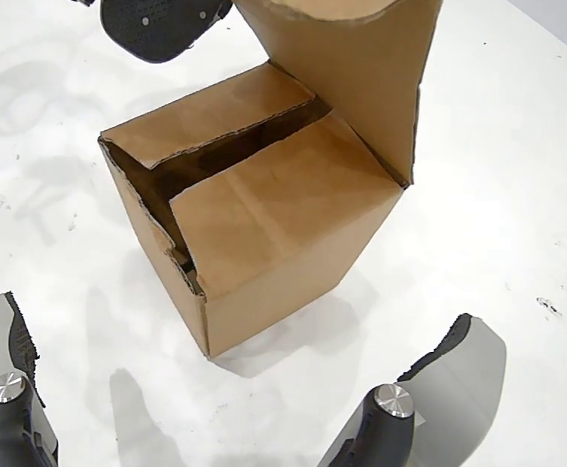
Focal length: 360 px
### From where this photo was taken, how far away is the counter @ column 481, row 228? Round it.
22 centimetres

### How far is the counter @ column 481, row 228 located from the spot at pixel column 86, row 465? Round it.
24 centimetres

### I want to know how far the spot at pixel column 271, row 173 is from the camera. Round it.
13 centimetres

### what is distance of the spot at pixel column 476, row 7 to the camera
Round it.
31 centimetres

